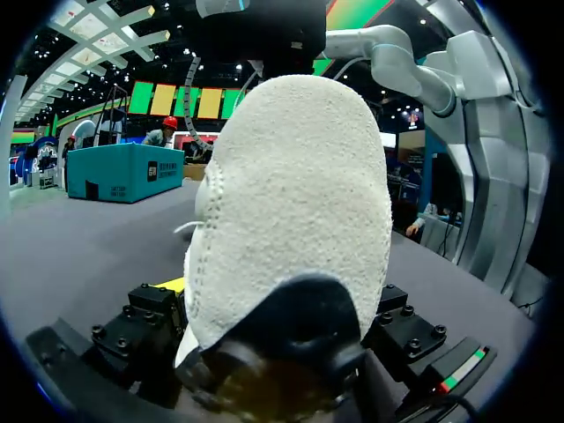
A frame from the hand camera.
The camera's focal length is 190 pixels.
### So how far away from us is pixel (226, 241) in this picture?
Looks like 51 millimeters.

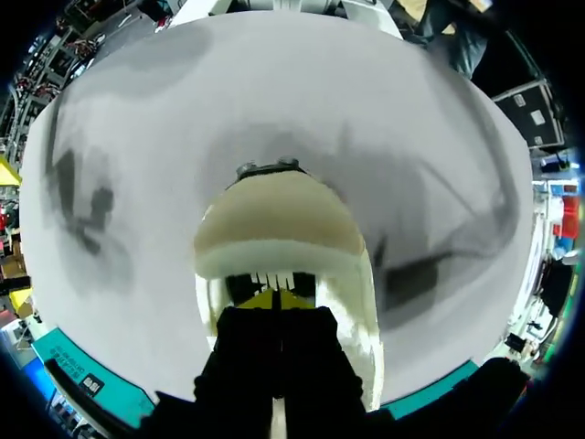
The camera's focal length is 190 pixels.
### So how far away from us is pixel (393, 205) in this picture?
Looks like 163 millimeters.

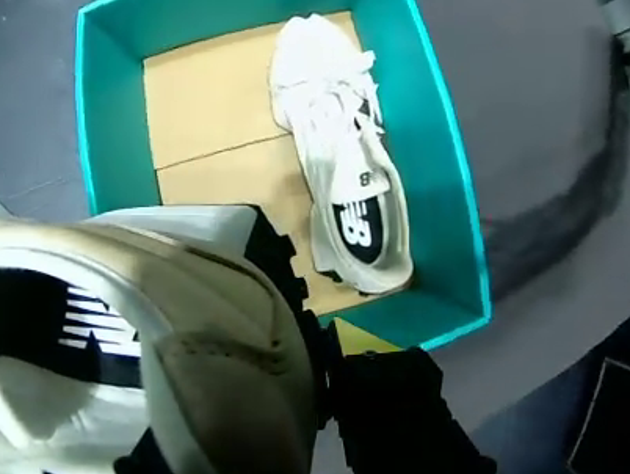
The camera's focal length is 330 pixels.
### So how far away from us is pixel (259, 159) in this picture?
Looks like 359 millimeters.

